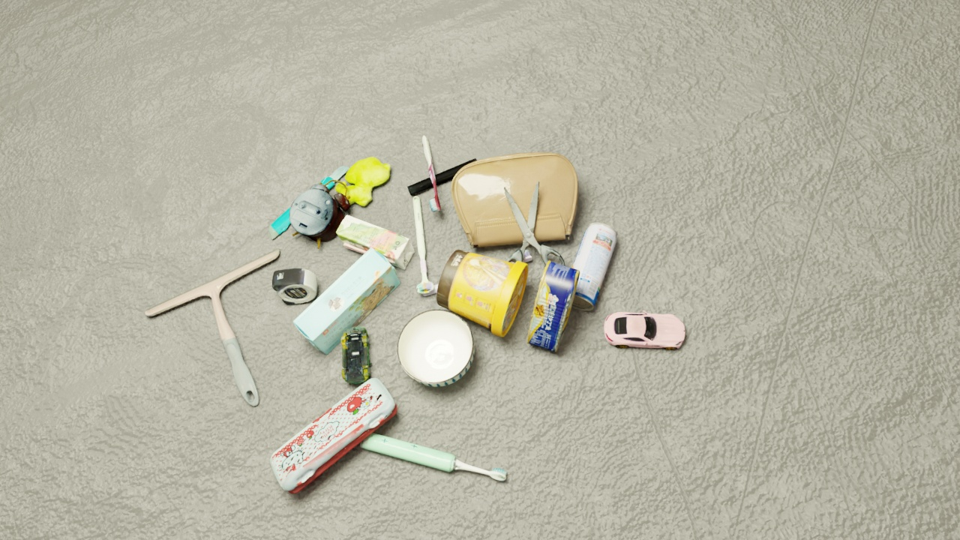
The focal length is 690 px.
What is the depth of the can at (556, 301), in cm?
102.7
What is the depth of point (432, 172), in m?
1.19
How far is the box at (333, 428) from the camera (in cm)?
101.5
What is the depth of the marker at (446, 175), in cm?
120.4
